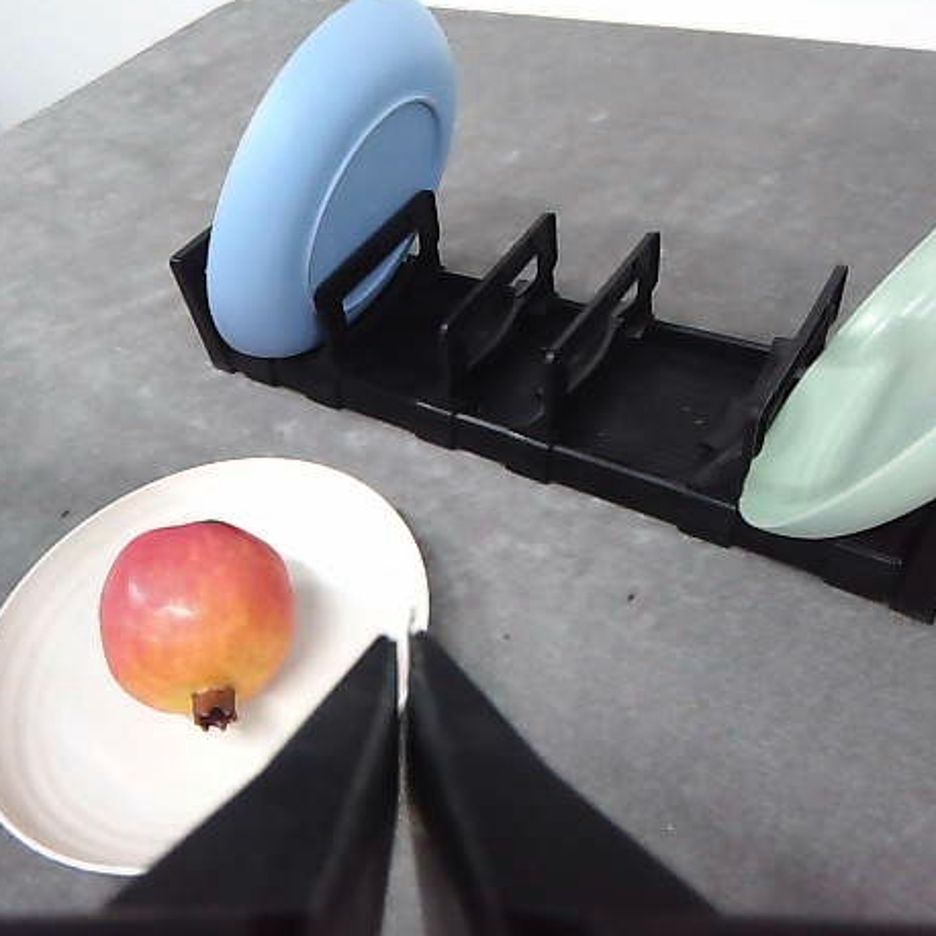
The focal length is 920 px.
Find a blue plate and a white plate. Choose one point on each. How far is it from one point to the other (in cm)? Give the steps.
Blue plate: pixel (348, 133), depth ~ 41.8 cm
White plate: pixel (92, 777), depth ~ 37.3 cm
Offset in the image plane ~ 29.2 cm
Depth offset = 41.8 - 37.3 = 4.5 cm
Straight-line distance = sqrt(offset in the image plane**2 + depth offset**2) = sqrt(29.2**2 + 4.5**2) = 29.5 cm
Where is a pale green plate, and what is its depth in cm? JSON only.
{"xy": [920, 393], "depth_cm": 39.2}
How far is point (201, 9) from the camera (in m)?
1.13
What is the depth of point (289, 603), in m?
0.39
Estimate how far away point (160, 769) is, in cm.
37.3
